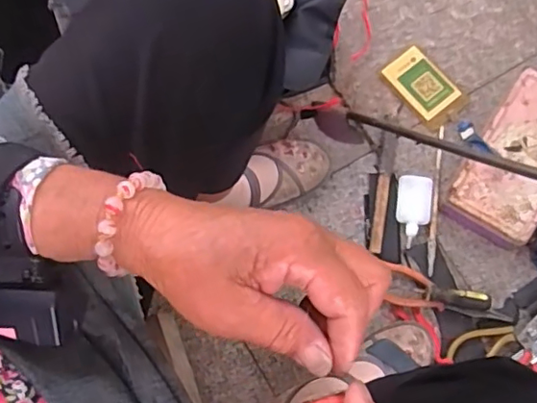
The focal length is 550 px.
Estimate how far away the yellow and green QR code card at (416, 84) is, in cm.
78.8
